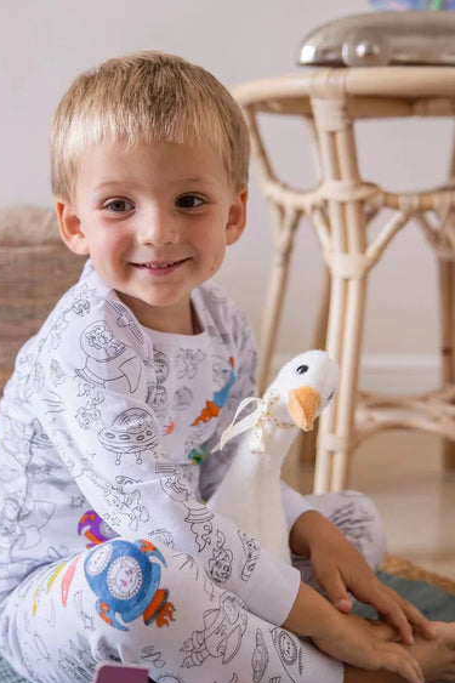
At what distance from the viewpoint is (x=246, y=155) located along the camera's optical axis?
0.82m

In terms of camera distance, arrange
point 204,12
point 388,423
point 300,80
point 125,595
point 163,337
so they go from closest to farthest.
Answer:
point 125,595 < point 163,337 < point 300,80 < point 388,423 < point 204,12

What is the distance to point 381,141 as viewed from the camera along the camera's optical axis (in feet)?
5.59

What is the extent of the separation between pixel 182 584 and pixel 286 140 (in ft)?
3.78

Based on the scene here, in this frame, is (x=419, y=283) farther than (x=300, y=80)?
Yes

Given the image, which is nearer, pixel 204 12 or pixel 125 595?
pixel 125 595

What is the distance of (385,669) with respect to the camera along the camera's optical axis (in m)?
0.78

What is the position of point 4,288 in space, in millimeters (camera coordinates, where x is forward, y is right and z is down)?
(1114, -271, -65)

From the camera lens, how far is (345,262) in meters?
1.11

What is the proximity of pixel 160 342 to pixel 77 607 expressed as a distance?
239 millimetres

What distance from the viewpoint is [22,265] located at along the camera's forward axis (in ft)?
3.66

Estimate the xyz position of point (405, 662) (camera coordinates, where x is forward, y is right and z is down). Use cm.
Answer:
(76, 15, 26)

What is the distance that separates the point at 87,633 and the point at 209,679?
0.10m

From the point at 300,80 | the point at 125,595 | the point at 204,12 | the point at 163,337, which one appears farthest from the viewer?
the point at 204,12

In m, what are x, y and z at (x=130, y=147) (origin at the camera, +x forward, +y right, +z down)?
(0.71, -0.07, -0.15)

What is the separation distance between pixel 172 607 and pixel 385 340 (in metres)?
1.24

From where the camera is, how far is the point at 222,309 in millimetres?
911

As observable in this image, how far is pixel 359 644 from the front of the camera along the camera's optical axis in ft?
2.41

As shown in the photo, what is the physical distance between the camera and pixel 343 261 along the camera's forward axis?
111 cm

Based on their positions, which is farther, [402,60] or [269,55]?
[269,55]

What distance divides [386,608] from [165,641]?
0.24 metres

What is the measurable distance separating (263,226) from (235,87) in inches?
19.9

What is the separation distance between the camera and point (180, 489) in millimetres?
694
